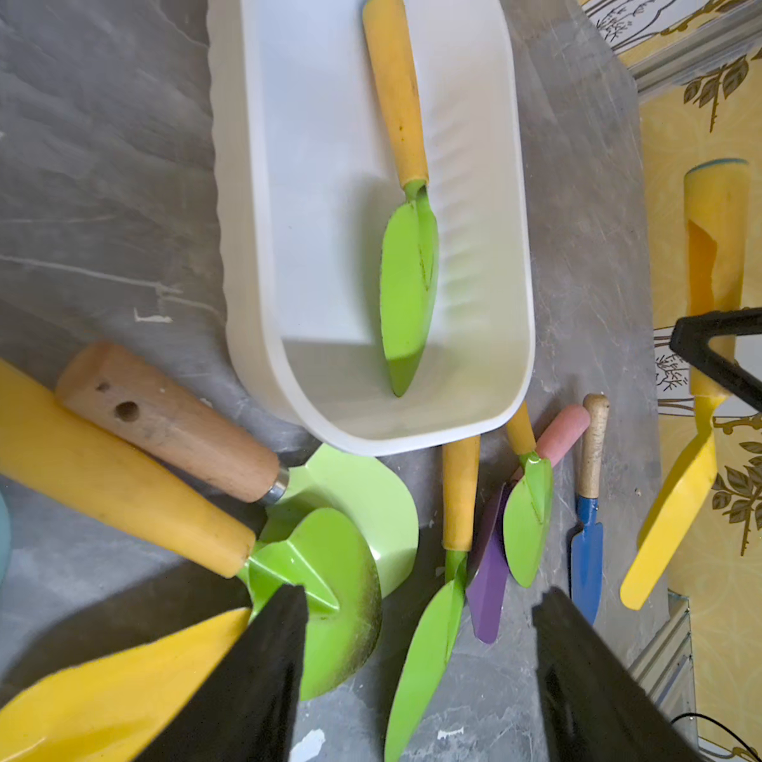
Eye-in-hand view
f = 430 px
Is the white storage box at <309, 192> less than 10 centimeters from where the fingers end? True or false?
false
What is the depth gap between the gripper fingertips and the green blade at <411, 236>, along the approach direction only (centimeters)?
16.5 centimeters from the fingertips.
What move in the gripper's own frame would carry the fingertips to the yellow shovel at <715, 183> (centimeters)?
13.5 centimeters to the right, 7.2 centimeters up and 14.0 centimeters forward to get there.
What lateral and vertical jog brings the TCP onto the line toward the green blade at <411, 236> (centimeters)?
The offset is 0.0 centimeters to the right and 4.6 centimeters up.
Is the purple shovel at <487, 588> left or right of the robot hand?
Looks like right.
